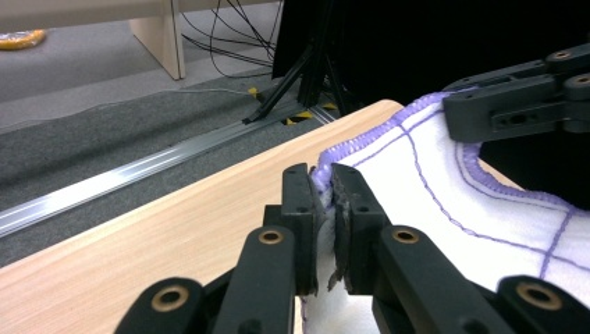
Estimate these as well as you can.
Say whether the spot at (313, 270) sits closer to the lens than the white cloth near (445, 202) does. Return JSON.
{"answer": true}
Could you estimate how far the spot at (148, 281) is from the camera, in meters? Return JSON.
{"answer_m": 0.26}
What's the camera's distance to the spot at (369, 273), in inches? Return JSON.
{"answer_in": 3}
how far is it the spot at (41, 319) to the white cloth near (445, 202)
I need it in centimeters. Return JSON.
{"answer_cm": 30}
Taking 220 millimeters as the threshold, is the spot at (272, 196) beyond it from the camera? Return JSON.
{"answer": true}
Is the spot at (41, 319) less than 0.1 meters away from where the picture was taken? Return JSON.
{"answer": false}
